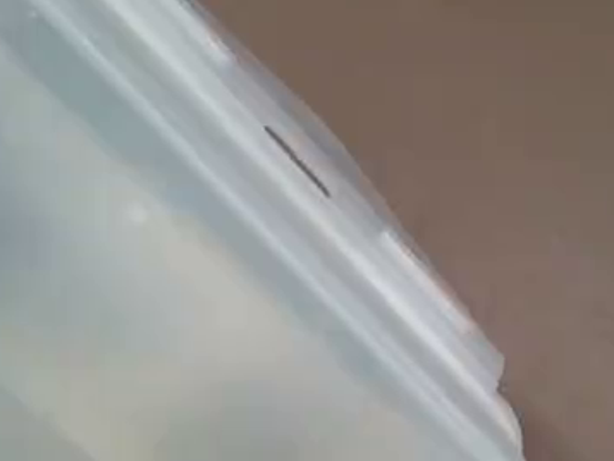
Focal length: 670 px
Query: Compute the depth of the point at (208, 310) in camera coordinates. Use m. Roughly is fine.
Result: 0.27 m
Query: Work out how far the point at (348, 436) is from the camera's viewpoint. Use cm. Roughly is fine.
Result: 28 cm
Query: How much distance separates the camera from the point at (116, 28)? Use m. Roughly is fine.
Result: 0.15 m
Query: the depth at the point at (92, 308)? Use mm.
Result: 268 mm
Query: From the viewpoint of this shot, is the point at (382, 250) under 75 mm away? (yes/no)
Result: no
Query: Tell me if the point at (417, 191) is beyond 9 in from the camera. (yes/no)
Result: yes
